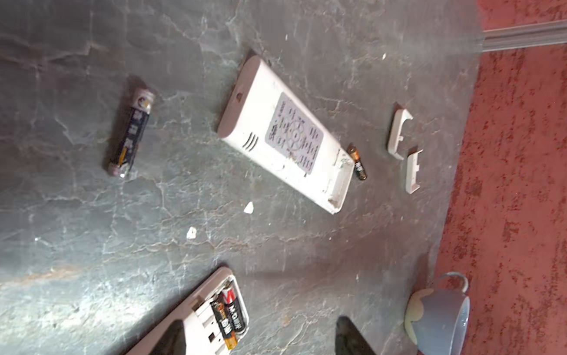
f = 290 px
What distance is the point at (237, 315) from the camera at?
1: 0.080 m 2: 0.321 m 3: 0.202 m 4: 0.127 m
3
What distance is the point at (304, 307) from the camera at?
1: 0.196 m 2: 0.132 m 3: 0.293 m 4: 0.437 m
3
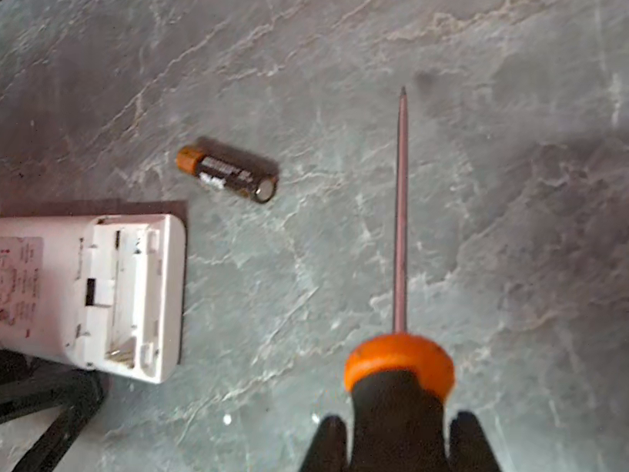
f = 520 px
What distance is the point at (341, 438) from the camera at?
1: 0.135 m 2: 0.212 m 3: 0.086 m
3
What distance is the point at (68, 341) from the camera at?
1: 0.419 m 2: 0.228 m
2
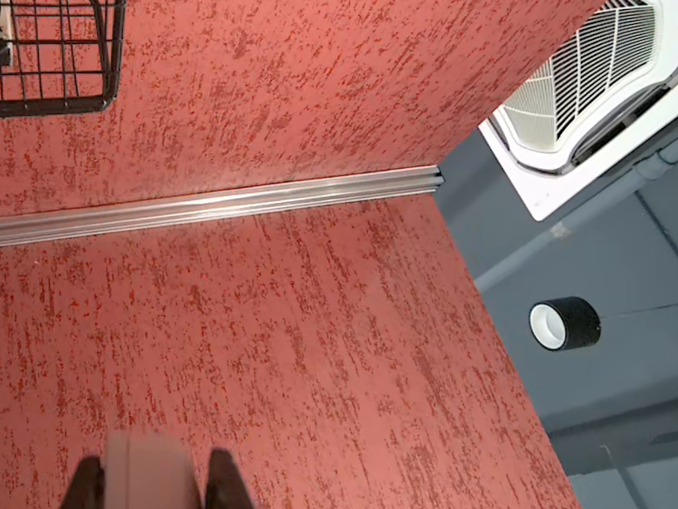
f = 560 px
What distance is the point at (26, 217) from the camera at?
1: 1.188 m 2: 0.784 m
2
What distance is the point at (104, 273) from the camera at?
1: 0.514 m 2: 1.360 m 3: 0.836 m
3
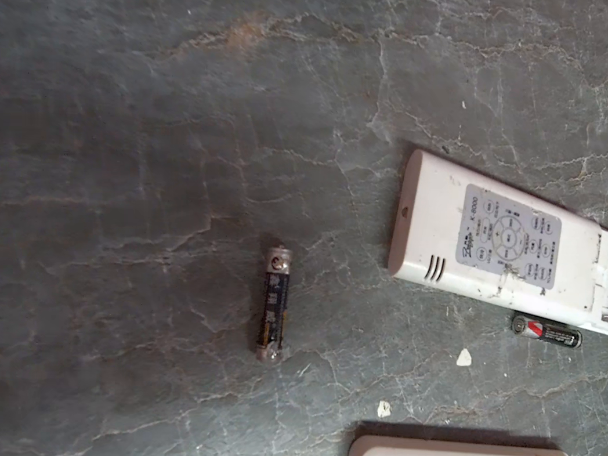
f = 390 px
What distance is the point at (517, 321) from the camera at?
1: 0.123 m 2: 0.186 m
2
What distance is the point at (546, 156) from the camera at?
1: 0.140 m 2: 0.207 m 3: 0.307 m
2
